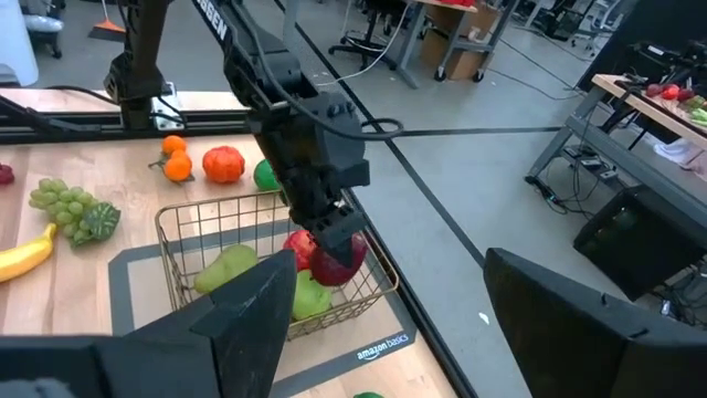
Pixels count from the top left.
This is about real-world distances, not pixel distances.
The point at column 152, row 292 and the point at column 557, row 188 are 111 inches apart.
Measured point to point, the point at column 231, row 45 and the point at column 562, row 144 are 109 inches apart.
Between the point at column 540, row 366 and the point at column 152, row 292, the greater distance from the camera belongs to the point at column 152, row 292.
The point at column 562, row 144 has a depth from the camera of 101 inches.
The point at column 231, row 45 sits 14 inches from the camera.
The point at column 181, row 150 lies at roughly 27 inches from the camera.
